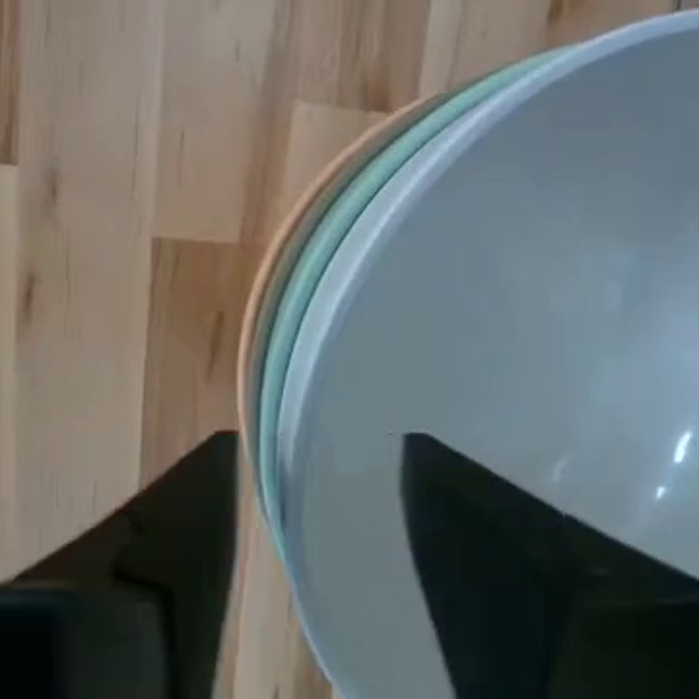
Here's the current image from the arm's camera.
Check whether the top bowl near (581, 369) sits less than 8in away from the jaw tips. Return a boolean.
True
